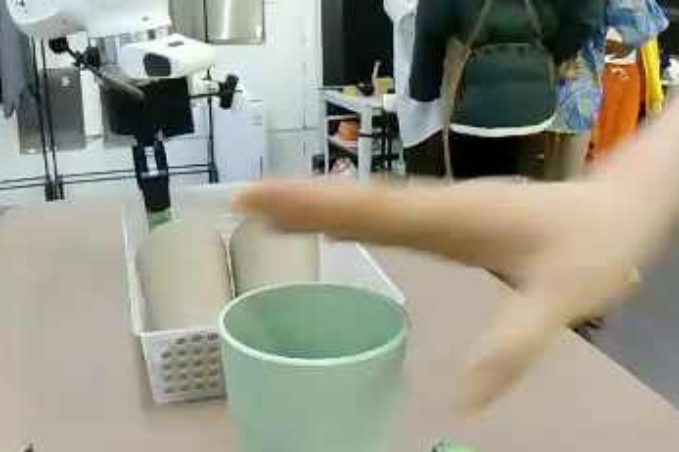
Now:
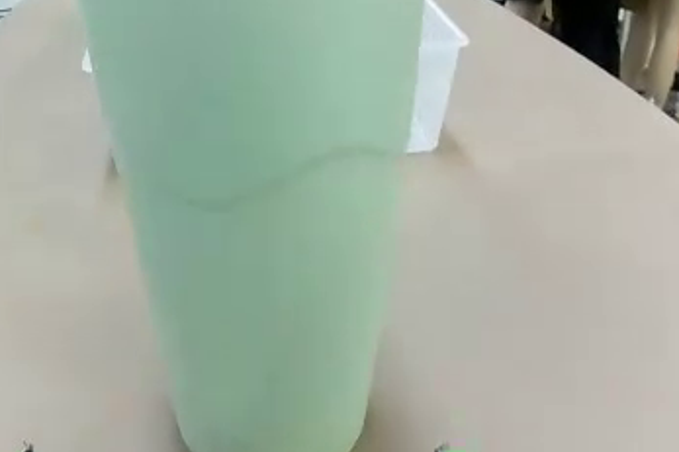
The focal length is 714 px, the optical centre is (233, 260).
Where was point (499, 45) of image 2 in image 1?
[419, 267]
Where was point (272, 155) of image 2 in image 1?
[340, 443]
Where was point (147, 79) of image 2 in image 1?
[280, 411]
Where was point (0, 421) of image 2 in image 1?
out of view
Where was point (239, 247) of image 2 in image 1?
out of view
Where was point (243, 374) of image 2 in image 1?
out of view
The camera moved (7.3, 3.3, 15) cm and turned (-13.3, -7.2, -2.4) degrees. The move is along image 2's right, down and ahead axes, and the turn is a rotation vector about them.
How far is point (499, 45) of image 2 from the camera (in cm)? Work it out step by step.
Match in image 1: (419, 267)
Lens distortion: too large to triangulate
Depth by eye ≈ 59.8 cm
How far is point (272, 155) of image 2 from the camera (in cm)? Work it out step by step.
Match in image 1: (340, 443)
Lens distortion: small
Corrected for the turn = (340, 443) rotated by (13.3, 7.2, 2.4) degrees = (425, 282)
Parallax in x = 425 - 272 = 153 px
Pixels from centre = 425 - 233 = 192 px
Depth = (focal length * move right - pixels from centre * move ahead) / parallax = (714 * 7.3 - 192 * 15) / 153 = (5212.2 - 2880) / 153 = 2332.2 / 153 = 15.2 cm
